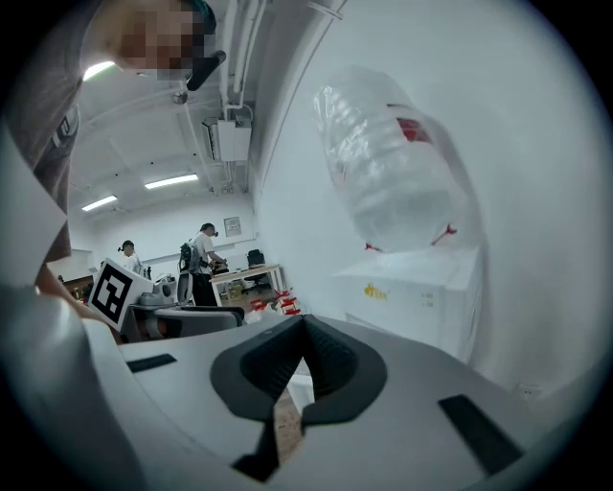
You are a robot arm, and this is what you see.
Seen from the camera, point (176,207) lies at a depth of 133.1 in.
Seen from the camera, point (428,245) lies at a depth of 9.3 in.
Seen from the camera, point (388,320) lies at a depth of 8.9 in.
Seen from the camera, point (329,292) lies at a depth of 39.6 in.
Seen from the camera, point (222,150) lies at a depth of 81.8 in.
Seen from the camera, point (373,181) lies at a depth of 10.0 in.
